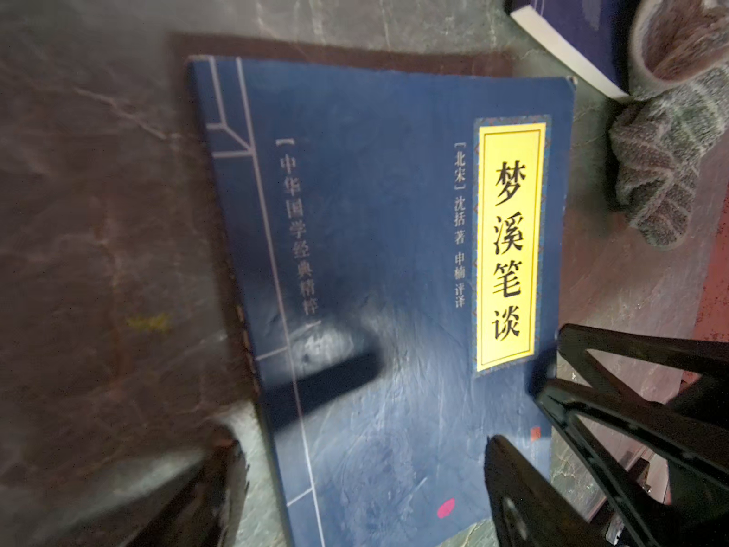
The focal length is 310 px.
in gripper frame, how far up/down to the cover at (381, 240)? Move the gripper 53 mm up.
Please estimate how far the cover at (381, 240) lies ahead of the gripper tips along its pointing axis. The cover at (381, 240) is 31 mm ahead.
